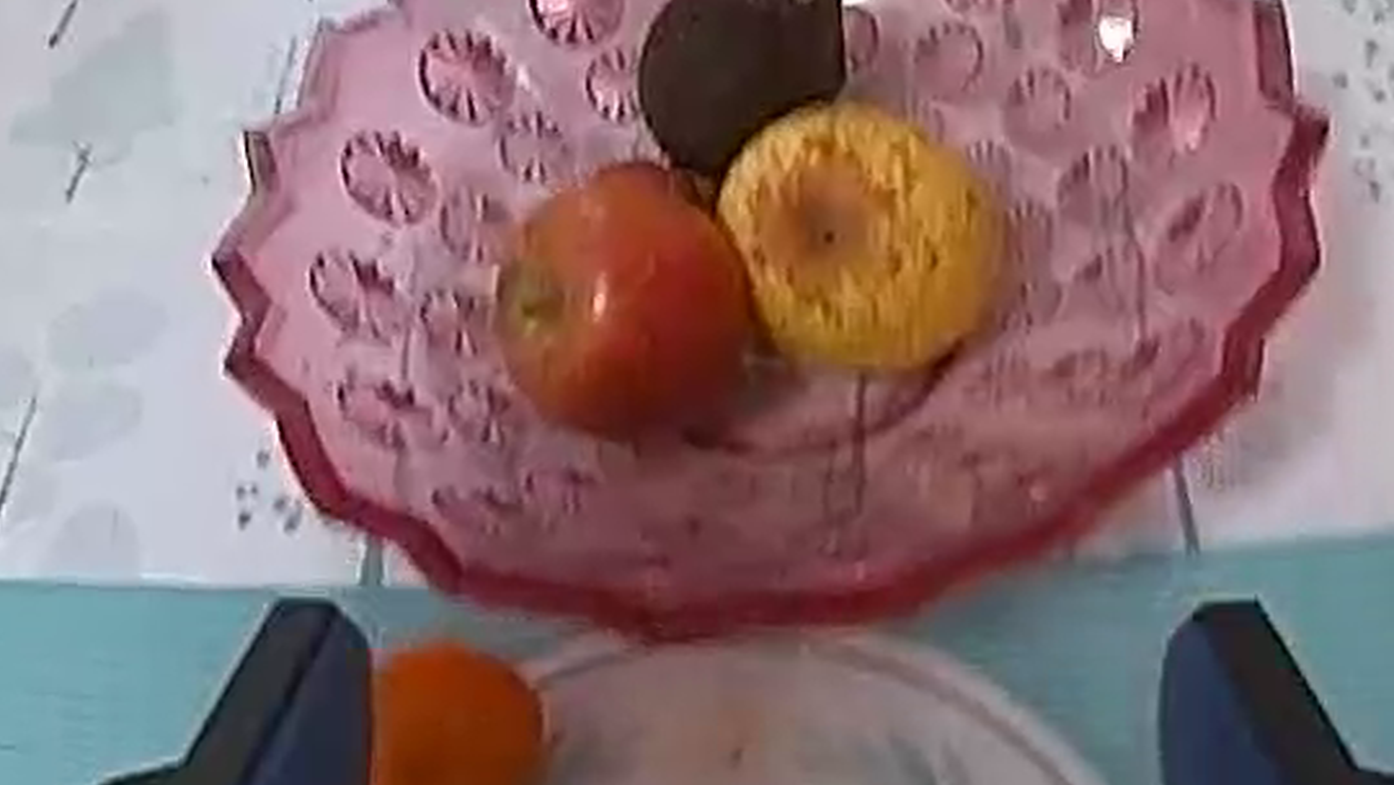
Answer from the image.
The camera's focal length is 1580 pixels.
Q1. Moving from the red apple at (618, 300) to the yellow fruit at (855, 231), does the horizontal pixel coordinate increase? Format: JSON
A1. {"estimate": "yes"}

Q2. If the yellow fruit at (855, 231) were slid straight toward the red apple at (618, 300), would it move left or right across the image? Format: JSON
A2. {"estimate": "left"}

Q3. Suppose the gripper picks items starting from the bottom of the frame and working up. Which of the dark avocado at (737, 42) or the yellow fruit at (855, 231) does it pick first? Format: JSON
A3. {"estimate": "the yellow fruit"}

